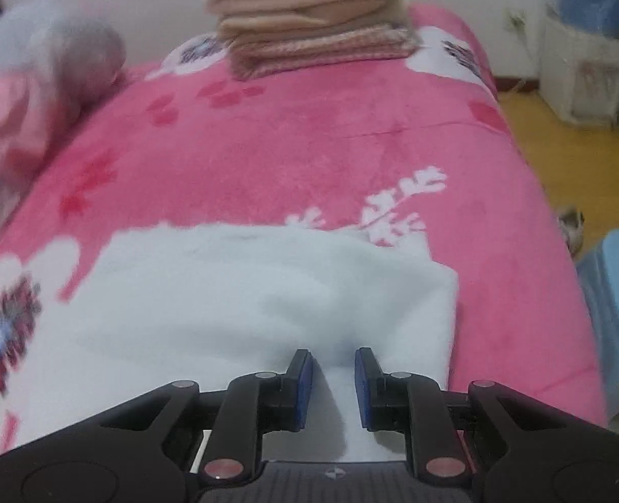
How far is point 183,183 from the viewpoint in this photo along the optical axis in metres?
0.317

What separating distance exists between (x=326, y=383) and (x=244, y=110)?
335 millimetres

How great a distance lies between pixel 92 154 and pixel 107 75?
235 mm

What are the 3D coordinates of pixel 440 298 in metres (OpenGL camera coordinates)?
(0.050, -0.018, -0.138)

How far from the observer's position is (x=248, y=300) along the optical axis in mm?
169

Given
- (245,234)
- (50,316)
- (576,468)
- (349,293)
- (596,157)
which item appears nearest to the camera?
(576,468)

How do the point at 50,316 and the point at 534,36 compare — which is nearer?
the point at 50,316

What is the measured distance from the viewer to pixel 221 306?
6.83 inches

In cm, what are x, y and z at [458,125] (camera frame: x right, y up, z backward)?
(11.9, 10.4, -28.1)

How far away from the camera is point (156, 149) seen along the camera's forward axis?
15.04 inches

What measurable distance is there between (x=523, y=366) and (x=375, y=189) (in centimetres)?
14.5

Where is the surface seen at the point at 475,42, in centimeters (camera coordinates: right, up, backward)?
(28.3, 37.3, -54.8)

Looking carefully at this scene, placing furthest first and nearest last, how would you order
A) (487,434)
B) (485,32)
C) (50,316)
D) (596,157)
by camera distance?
1. (485,32)
2. (596,157)
3. (50,316)
4. (487,434)

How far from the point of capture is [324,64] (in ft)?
1.411

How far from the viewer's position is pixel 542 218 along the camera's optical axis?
0.216 meters

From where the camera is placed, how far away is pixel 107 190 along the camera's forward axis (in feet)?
1.162

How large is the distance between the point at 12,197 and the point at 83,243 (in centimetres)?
21.5

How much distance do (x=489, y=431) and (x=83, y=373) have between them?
182mm

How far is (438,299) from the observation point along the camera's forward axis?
0.138m

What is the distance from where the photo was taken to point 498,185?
233mm

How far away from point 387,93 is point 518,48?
120.6 cm

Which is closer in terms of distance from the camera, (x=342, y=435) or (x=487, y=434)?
(x=487, y=434)

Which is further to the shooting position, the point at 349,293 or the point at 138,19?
the point at 138,19
